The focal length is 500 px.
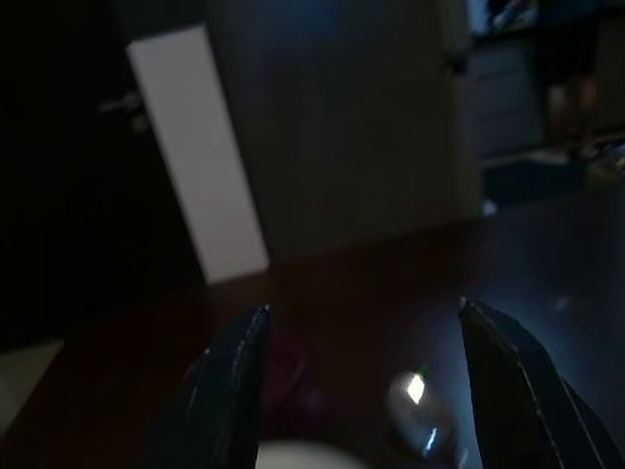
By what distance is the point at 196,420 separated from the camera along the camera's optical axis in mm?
73

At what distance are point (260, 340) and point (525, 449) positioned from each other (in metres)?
0.051

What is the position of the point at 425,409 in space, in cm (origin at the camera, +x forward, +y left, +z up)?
(36.5, -8.4, -13.0)

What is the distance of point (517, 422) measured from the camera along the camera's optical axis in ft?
0.255

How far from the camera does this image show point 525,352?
0.082 metres

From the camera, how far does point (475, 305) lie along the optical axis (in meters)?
0.102

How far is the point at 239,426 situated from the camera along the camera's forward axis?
77 millimetres

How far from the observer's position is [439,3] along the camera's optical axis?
3.233 feet

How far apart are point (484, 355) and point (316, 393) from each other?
1.156 feet

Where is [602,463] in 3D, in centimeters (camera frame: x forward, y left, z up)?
(6.4, -3.9, -3.1)

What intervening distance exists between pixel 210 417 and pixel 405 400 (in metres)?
0.330

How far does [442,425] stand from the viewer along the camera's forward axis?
0.354 m

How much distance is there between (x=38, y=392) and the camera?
0.568 meters

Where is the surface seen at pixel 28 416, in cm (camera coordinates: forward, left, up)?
(52.2, 29.7, -19.1)

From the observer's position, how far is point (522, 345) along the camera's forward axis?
8.4 cm
